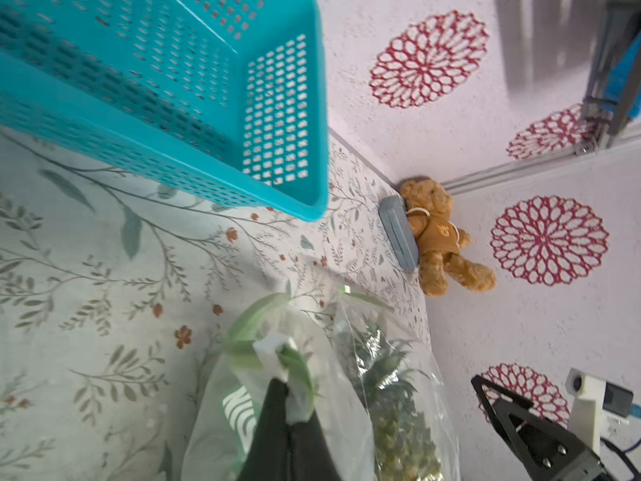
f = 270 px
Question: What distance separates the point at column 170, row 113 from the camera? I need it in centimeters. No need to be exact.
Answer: 24cm

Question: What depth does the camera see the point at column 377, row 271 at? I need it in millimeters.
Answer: 520mm

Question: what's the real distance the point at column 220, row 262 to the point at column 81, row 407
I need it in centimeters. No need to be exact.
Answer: 14cm

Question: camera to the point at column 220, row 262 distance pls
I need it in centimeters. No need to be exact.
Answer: 25cm

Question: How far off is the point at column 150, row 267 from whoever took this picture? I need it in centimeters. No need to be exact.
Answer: 20cm

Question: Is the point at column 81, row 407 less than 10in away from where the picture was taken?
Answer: Yep

